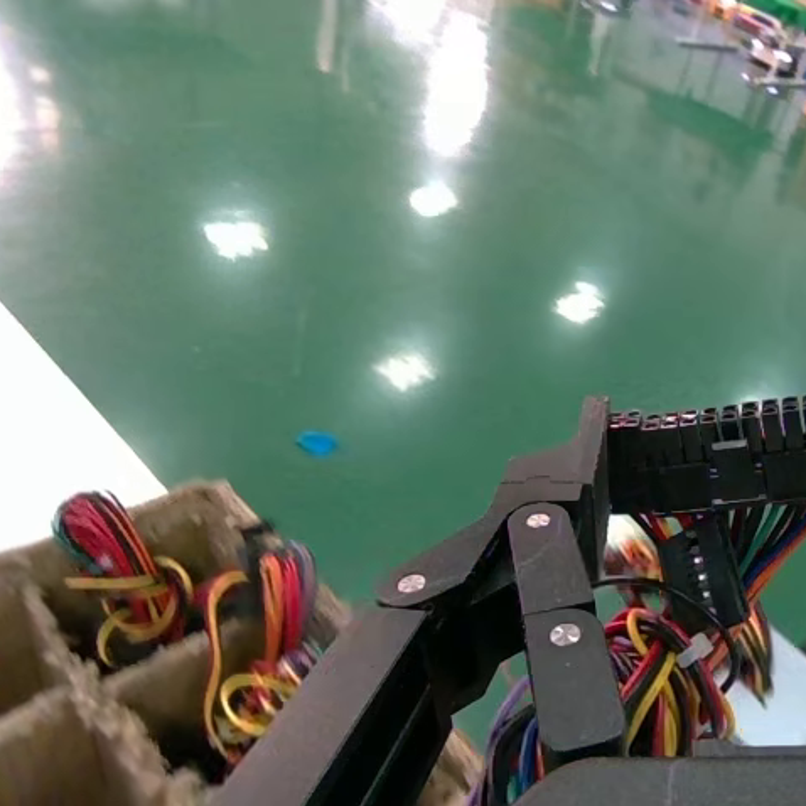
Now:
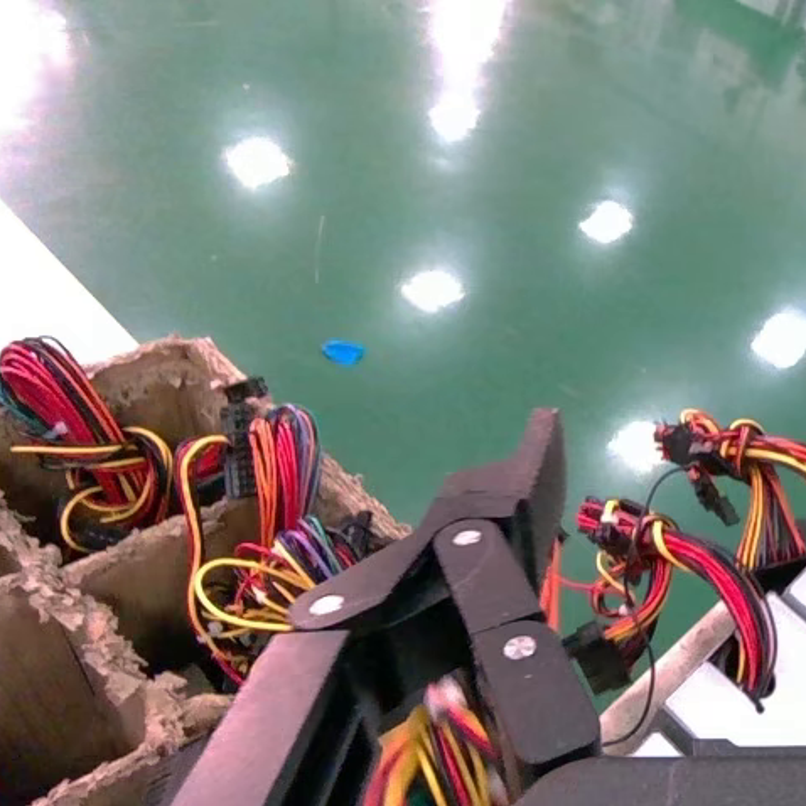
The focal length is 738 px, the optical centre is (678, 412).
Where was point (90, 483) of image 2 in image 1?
[122, 606]
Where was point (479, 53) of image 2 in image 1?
[461, 153]
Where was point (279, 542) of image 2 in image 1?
[283, 659]
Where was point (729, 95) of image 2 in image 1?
[699, 190]
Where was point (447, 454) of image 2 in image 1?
[415, 543]
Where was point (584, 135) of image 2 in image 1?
[558, 233]
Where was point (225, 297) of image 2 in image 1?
[205, 388]
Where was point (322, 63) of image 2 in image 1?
[311, 162]
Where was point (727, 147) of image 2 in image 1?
[694, 245]
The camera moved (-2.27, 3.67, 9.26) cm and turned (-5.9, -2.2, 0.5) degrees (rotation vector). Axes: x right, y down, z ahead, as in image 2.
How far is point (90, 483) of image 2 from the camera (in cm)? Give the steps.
Same point in image 1: (122, 606)
Lens distortion: too large to triangulate
Estimated depth: about 34.0 cm
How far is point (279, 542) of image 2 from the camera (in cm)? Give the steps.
Same point in image 1: (283, 659)
Lens distortion: small
Without the rotation = (283, 659) rotated by (5.9, 2.2, -0.5) degrees = (331, 576)
Parallax in x = 331 - 279 = 52 px
Pixels from centre = 331 - 678 = -347 px
Depth = (focal length * move right - pixels from centre * move ahead) / parallax = (738 * (-2.27) - (-347) * 9.26) / 52 = (-1675.26 - (-3213.22)) / 52 = 1537.96 / 52 = 29.6 cm
